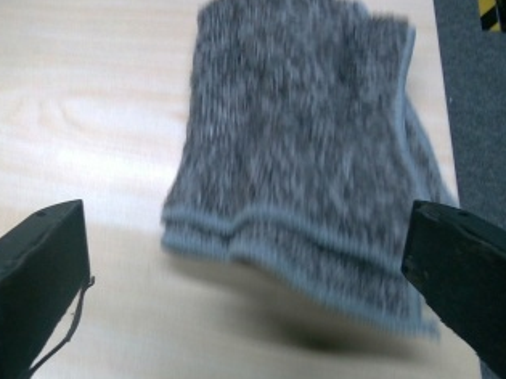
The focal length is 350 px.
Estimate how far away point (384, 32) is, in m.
0.169
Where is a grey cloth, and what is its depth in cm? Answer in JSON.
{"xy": [312, 158], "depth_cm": 13.3}
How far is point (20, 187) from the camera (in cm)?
18.2
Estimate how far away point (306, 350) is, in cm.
13.6
